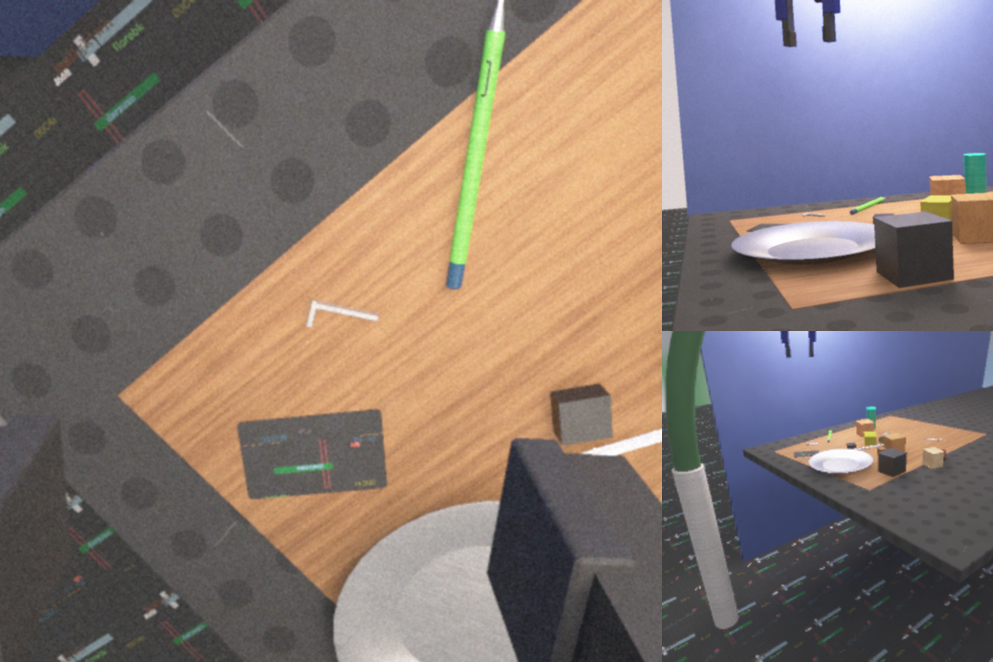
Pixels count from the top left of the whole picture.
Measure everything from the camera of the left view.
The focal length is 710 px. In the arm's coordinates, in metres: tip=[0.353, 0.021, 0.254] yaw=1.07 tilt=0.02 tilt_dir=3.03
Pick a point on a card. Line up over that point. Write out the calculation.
Card: at (313, 454)
Where the gripper would land: (301, 186)
Gap right in the picture: about 0.015 m
Gap up in the picture: about -0.159 m
Picture right, in the arm's axes = (cos(yaw), sin(yaw)) = (cos(1.07), sin(1.07)) = (0.480, 0.877)
Picture up, in the arm's axes = (-sin(yaw), cos(yaw)) = (-0.877, 0.480)
Move = gap right * picture right + gap up * picture up = 0.015 * (0.480, 0.877) + (-0.159) * (-0.877, 0.480) = (0.147, -0.063) m
New position = tip + move = (0.353, 0.021) + (0.147, -0.063) = (0.500, -0.042) m
Length of the move = sqrt(0.147^2 + (-0.063)^2) = 0.160 m
Already lined up (within 0.02 m)? 0.160 >= 0.02, so no
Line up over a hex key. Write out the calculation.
Hex key: at (335, 310)
Where the gripper would land: (301, 186)
Gap right in the picture: about 0.022 m
Gap up in the picture: about -0.065 m
Picture right, in the arm's axes = (cos(yaw), sin(yaw)) = (cos(1.07), sin(1.07)) = (0.480, 0.877)
Picture up, in the arm's axes = (-sin(yaw), cos(yaw)) = (-0.877, 0.480)
Move = gap right * picture right + gap up * picture up = 0.022 * (0.480, 0.877) + (-0.065) * (-0.877, 0.480) = (0.068, -0.012) m
New position = tip + move = (0.353, 0.021) + (0.068, -0.012) = (0.421, 0.009) m
Length of the move = sqrt(0.068^2 + (-0.012)^2) = 0.069 m
Already lined up (within 0.02 m)? 0.069 >= 0.02, so no
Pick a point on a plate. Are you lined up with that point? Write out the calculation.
Plate: at (427, 607)
Where the gripper would land: (301, 186)
Gap right in the picture: about 0.095 m
Gap up in the picture: about -0.266 m
Picture right, in the arm's axes = (cos(yaw), sin(yaw)) = (cos(1.07), sin(1.07)) = (0.480, 0.877)
Picture up, in the arm's axes = (-sin(yaw), cos(yaw)) = (-0.877, 0.480)
Move = gap right * picture right + gap up * picture up = 0.095 * (0.480, 0.877) + (-0.266) * (-0.877, 0.480) = (0.279, -0.044) m
New position = tip + move = (0.353, 0.021) + (0.279, -0.044) = (0.632, -0.023) m
Length of the move = sqrt(0.279^2 + (-0.044)^2) = 0.282 m
Lined up (within 0.02 m)? 0.282 >= 0.02, so no
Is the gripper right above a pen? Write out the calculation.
Pen: at (475, 147)
Where the gripper would land: (301, 186)
Gap right in the picture: about 0.086 m
Gap up in the picture: about 0.024 m
Picture right, in the arm's axes = (cos(yaw), sin(yaw)) = (cos(1.07), sin(1.07)) = (0.480, 0.877)
Picture up, in the arm's axes = (-sin(yaw), cos(yaw)) = (-0.877, 0.480)
Move = gap right * picture right + gap up * picture up = 0.086 * (0.480, 0.877) + 0.024 * (-0.877, 0.480) = (0.020, 0.087) m
New position = tip + move = (0.353, 0.021) + (0.020, 0.087) = (0.373, 0.108) m
Length of the move = sqrt(0.020^2 + 0.087^2) = 0.089 m
Lined up (within 0.02 m)? 0.089 >= 0.02, so no
